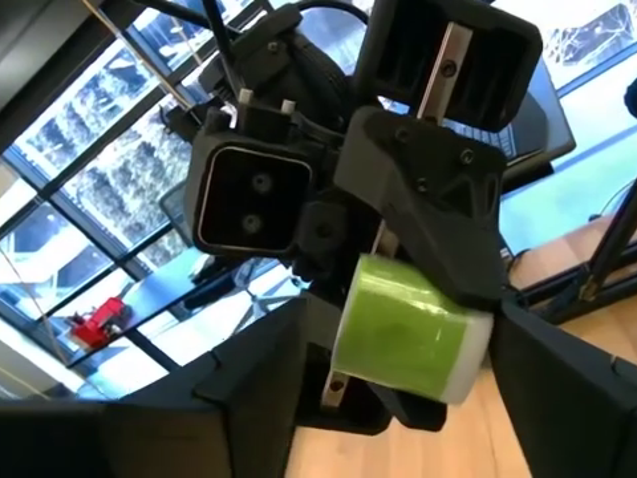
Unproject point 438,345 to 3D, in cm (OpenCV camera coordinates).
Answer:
(2.8, 2.5, 9.9)

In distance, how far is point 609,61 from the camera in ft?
8.62

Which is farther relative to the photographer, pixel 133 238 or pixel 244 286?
pixel 133 238

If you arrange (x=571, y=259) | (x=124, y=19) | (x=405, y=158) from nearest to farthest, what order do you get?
(x=405, y=158) → (x=571, y=259) → (x=124, y=19)

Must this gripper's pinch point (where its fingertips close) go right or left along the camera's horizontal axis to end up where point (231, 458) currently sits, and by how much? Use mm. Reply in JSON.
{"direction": "left", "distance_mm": 32}

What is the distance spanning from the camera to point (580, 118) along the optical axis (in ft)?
8.15

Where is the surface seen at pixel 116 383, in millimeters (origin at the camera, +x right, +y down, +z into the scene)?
(-1850, 1328, 4089)

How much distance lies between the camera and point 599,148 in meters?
2.18

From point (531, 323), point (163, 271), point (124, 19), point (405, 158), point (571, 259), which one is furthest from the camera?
point (124, 19)

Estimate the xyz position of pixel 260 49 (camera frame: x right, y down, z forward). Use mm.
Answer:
(-28, -95, 219)

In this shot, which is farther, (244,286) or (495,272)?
(244,286)

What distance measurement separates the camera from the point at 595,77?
8.789 feet

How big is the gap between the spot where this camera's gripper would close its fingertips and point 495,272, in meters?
0.03

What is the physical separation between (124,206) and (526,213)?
3.25 meters

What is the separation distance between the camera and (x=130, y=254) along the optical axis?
4.11 meters

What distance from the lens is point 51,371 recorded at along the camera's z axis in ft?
15.24

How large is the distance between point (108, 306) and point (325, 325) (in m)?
2.73

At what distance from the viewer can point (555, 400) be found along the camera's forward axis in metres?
0.07

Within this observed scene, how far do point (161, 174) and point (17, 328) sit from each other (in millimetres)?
2458

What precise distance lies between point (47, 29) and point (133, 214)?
1.49m

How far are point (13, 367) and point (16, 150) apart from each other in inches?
89.38

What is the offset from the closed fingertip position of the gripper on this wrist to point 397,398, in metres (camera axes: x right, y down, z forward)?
(0.002, 0.023, 0.006)

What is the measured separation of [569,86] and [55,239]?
4.39m

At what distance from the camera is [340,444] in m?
0.64

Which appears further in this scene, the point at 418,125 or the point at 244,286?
the point at 244,286

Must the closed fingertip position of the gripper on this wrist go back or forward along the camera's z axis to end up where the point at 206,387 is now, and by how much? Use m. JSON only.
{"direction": "back", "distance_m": 0.044}

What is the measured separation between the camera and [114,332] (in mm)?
2382
